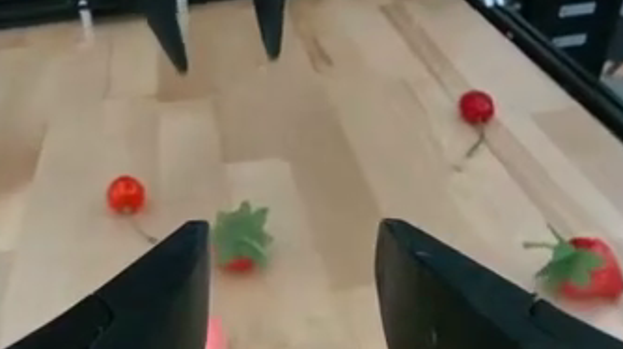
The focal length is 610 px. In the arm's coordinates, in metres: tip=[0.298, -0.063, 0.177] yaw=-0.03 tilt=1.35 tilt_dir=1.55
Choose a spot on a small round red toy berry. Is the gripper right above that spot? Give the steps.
Small round red toy berry: at (127, 193)
Going straight down, the gripper lands: below the picture
Offset right in the picture ≈ -0.097 m
Offset up in the picture ≈ 0.236 m
Picture right, in the arm's axes = (cos(yaw), sin(yaw)) = (cos(-0.03), sin(-0.03)) = (1.000, -0.030)
Picture up, in the arm's axes = (-sin(yaw), cos(yaw)) = (0.030, 1.000)
Move = offset right * picture right + offset up * picture up = -0.097 * (1.000, -0.030) + 0.236 * (0.030, 1.000) = (-0.090, 0.239) m
Target = tip + move = (0.298, -0.063) + (-0.090, 0.239) = (0.208, 0.176) m
Distance to move = sqrt((-0.090)^2 + 0.239^2) = 0.255 m
Lined up (within 0.02 m)? 0.255 >= 0.02, so no
